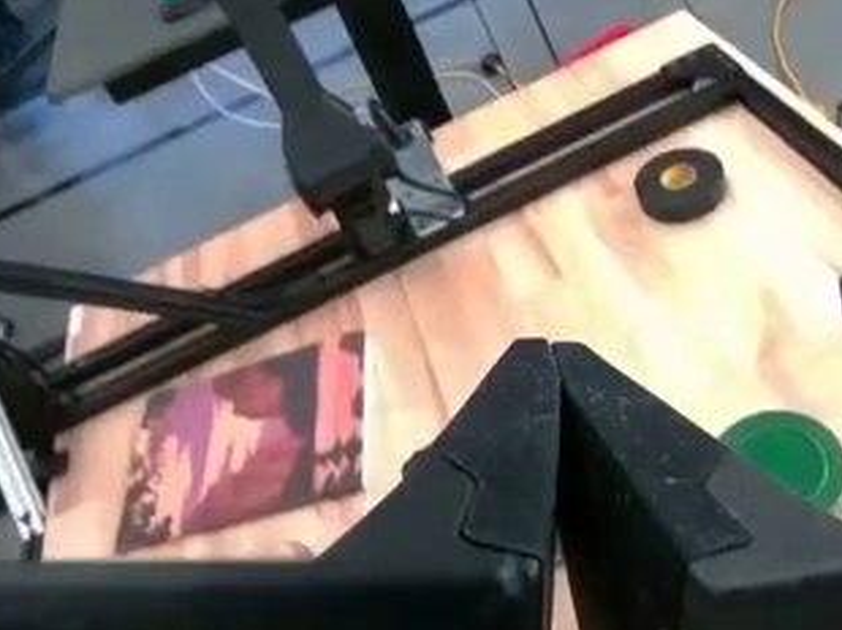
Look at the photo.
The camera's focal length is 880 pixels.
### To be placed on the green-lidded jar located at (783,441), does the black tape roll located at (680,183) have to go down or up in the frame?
down

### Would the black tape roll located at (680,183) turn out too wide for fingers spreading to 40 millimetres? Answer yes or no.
yes

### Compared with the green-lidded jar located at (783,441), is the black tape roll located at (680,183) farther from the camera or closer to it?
farther

